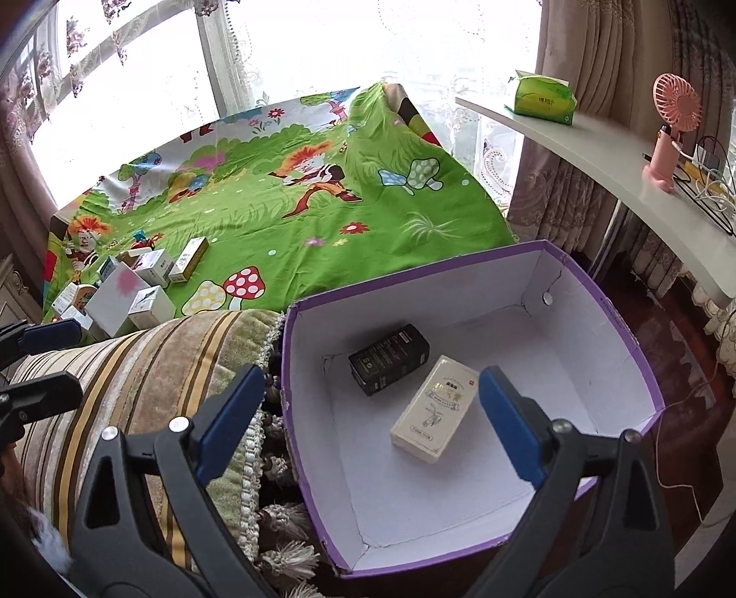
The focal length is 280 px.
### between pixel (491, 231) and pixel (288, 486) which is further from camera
pixel (491, 231)

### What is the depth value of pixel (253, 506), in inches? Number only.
4.2

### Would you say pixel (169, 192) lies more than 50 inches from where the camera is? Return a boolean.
false

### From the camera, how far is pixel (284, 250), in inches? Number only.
13.0

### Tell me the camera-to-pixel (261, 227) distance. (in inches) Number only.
14.8

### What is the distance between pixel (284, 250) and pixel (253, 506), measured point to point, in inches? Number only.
11.0

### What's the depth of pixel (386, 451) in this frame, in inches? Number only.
9.7

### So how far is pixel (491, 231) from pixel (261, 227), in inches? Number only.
12.0

